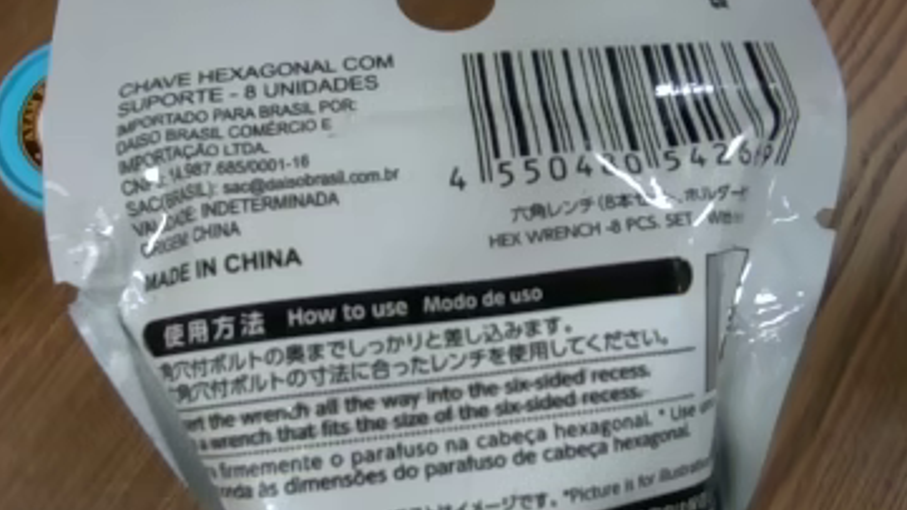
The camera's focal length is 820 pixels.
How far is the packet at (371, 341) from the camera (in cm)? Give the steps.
Physical span: about 6.3 cm
Edge pixels: (89, 341), (800, 341)
Span in the image = 800 - 89 = 711 px
Distance = focal length * physical span / span in the image = 820 * 6.3 / 711 = 7.3 cm
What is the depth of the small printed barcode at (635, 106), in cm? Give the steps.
Physical span: about 3.1 cm
Edge pixels: (471, 116), (795, 97)
Span in the image = sqrt((795 - 471)^2 + (116 - 97)^2) = 325 px
Distance = focal length * physical span / span in the image = 820 * 3.1 / 325 = 7.8 cm
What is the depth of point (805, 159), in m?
0.076
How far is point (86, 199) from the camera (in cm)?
6.9
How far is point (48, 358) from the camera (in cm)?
30.0
